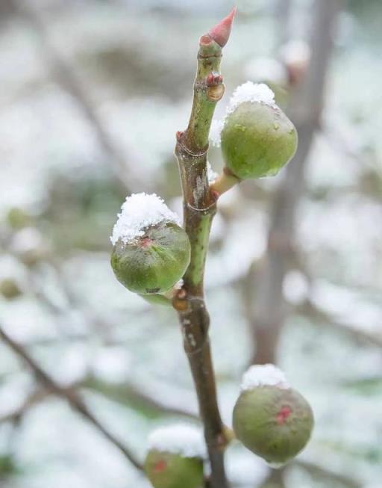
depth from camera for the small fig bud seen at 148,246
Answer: ~26.9 cm.
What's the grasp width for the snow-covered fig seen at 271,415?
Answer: ~2.7 cm.
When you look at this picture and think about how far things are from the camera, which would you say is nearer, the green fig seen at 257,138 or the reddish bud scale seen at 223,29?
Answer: The reddish bud scale.
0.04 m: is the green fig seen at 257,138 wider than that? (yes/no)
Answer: No.
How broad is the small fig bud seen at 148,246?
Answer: ~2.3 cm.
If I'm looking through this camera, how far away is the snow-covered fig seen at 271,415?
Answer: ~31.1 cm.
